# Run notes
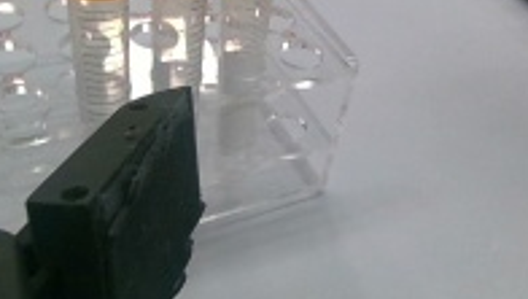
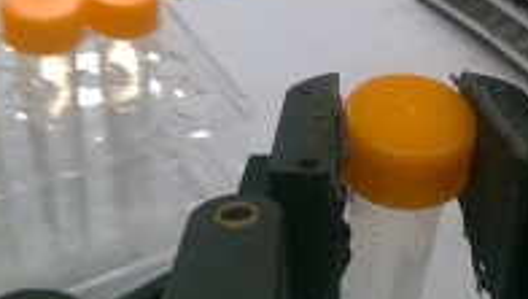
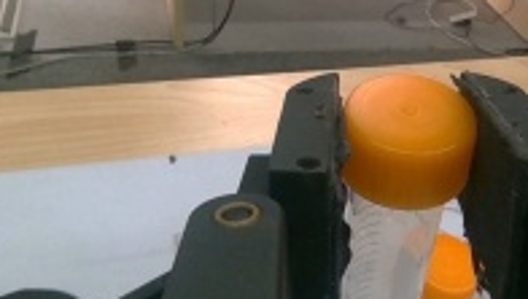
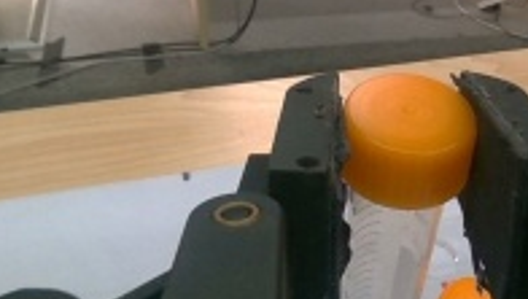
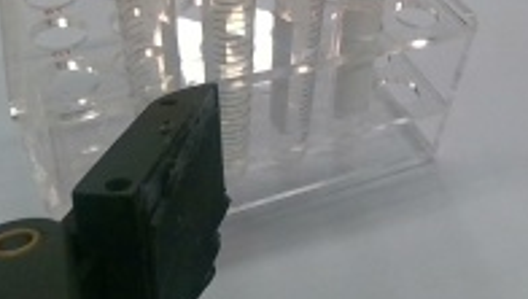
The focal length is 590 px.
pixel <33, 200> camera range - 238 mm
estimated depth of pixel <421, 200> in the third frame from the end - 96 mm
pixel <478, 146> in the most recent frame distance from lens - 261 mm
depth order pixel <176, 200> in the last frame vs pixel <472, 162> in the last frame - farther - Pixel <472, 162> in the last frame
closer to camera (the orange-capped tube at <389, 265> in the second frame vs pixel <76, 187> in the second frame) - The orange-capped tube at <389, 265> in the second frame
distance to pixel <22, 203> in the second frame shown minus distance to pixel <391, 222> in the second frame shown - 100 mm
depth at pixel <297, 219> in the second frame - 79 mm
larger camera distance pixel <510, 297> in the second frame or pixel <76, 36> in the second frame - Pixel <76, 36> in the second frame
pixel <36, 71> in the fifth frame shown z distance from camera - 181 mm
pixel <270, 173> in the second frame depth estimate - 78 mm
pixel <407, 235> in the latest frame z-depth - 226 mm
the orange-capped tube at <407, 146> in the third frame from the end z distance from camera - 92 mm
